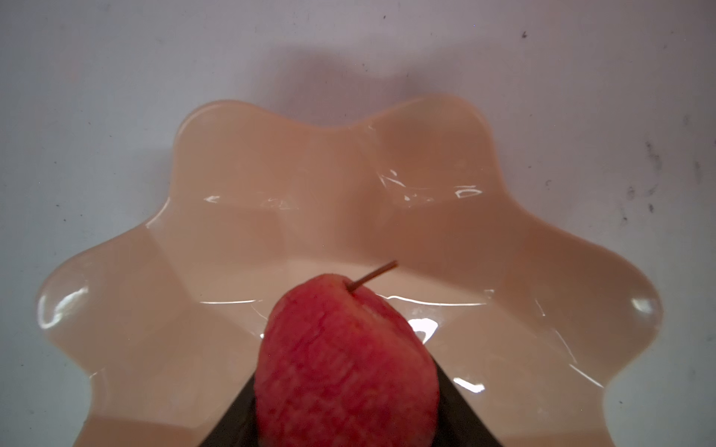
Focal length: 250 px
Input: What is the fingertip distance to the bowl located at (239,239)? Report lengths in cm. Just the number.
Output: 8.0
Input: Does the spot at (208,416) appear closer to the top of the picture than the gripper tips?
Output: no
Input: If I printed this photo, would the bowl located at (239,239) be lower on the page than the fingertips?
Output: no
